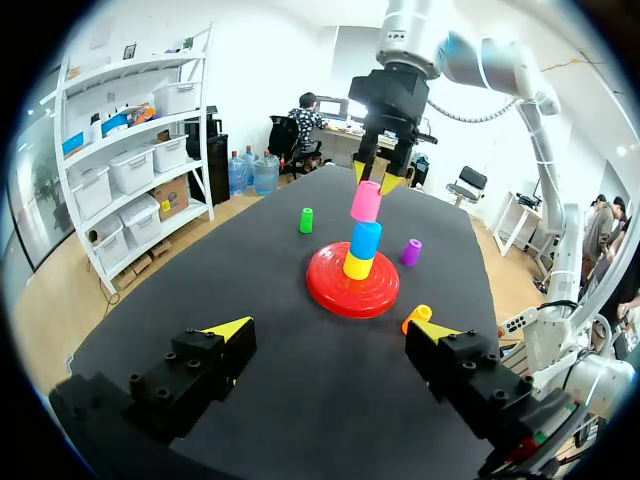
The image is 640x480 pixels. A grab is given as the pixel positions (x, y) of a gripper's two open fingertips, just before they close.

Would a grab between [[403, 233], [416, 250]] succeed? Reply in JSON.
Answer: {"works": false, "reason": "finger_hits_object"}

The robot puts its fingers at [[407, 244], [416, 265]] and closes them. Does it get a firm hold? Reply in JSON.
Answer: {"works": true}

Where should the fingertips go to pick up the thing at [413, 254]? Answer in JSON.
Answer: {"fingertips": [[399, 249], [421, 259]]}

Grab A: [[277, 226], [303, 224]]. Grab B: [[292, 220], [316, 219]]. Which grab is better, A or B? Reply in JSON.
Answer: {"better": "B", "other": "finger_hits_object"}

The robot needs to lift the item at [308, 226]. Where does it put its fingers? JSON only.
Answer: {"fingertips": [[296, 221], [316, 223]]}

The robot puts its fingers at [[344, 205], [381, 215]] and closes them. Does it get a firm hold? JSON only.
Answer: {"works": true}

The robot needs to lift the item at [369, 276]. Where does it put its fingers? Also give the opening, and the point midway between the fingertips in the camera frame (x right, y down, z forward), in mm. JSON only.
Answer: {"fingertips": [[351, 198], [381, 222]], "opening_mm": 75, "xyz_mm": [54, -53, 317]}

